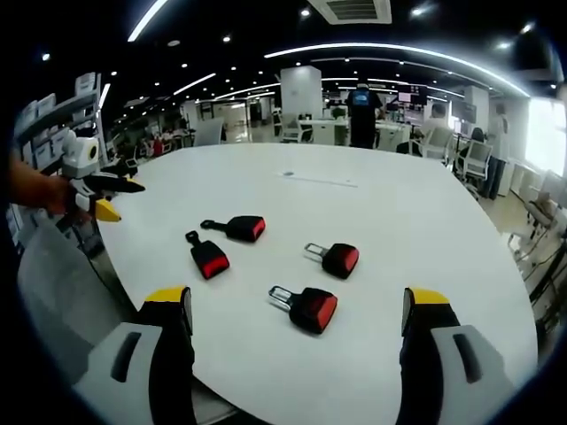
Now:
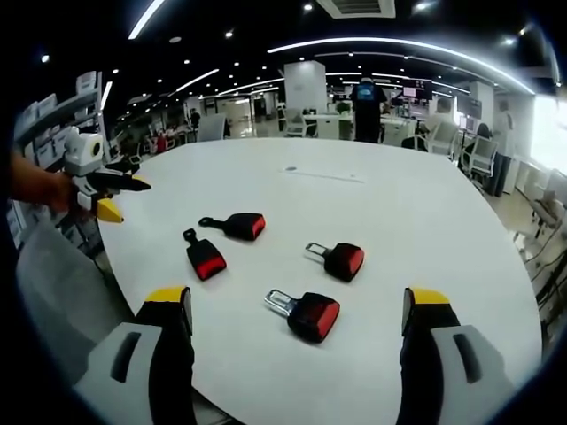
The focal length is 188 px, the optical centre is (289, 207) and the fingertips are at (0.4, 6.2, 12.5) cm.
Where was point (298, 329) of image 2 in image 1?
[299, 322]
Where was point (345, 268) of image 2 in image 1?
[341, 266]
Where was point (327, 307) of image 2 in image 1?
[325, 301]
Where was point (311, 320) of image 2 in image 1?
[311, 313]
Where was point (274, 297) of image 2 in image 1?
[276, 293]
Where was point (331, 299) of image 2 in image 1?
[329, 293]
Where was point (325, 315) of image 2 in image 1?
[324, 308]
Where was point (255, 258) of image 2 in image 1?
[257, 258]
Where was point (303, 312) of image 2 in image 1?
[303, 305]
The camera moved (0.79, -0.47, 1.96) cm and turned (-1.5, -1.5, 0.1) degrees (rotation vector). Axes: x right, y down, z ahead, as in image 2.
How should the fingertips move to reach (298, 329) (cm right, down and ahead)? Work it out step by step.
Same point in image 1: (299, 322)
Lens distortion: too large to triangulate
Depth by eye ≈ 17.6 cm
Right of the camera ≈ 0.9 cm
Down from the camera ≈ 13.5 cm
From the fingertips = (right, down, depth) - fingertips = (0.9, 13.5, 17.6) - (0.4, 6.2, 12.5) = (0.5, 7.3, 5.1) cm
Between the fingers? no
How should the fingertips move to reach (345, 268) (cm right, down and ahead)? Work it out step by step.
Same point in image 1: (341, 266)
Lens distortion: small
With the camera's turn undone = (341, 266) rotated by (1.5, 1.5, -0.1) degrees = (346, 261)
Disparity in y = 261 - 268 = -7 px, too small to triangulate
Depth by eye ≈ 23.7 cm
Right of the camera ≈ 7.5 cm
Down from the camera ≈ 8.2 cm
From the fingertips = (right, down, depth) - fingertips = (7.5, 8.2, 23.7) - (0.4, 6.2, 12.5) = (7.1, 2.0, 11.2) cm
Between the fingers? no
